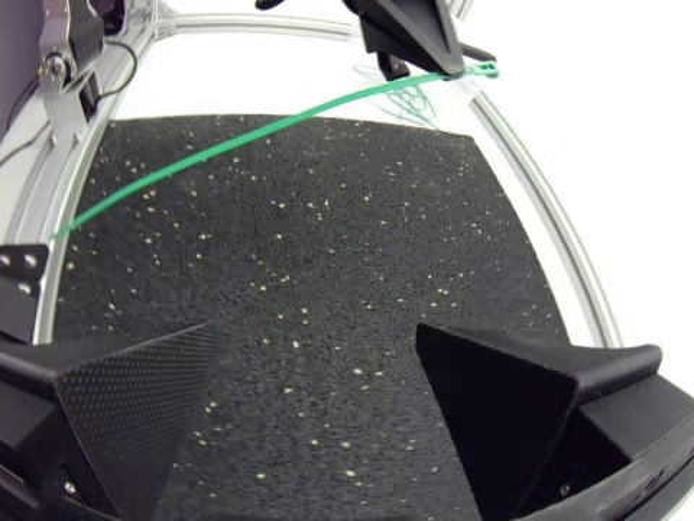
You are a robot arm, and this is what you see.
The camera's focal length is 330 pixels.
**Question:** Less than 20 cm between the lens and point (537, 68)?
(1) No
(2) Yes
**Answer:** 1

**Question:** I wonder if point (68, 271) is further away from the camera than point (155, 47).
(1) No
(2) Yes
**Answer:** 1

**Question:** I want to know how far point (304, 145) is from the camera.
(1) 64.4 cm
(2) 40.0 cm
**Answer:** 2

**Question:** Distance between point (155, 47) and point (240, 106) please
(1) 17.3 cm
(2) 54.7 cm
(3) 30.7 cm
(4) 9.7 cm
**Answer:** 3

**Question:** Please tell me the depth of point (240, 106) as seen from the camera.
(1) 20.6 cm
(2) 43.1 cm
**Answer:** 2

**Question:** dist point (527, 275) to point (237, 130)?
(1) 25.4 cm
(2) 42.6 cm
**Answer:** 2

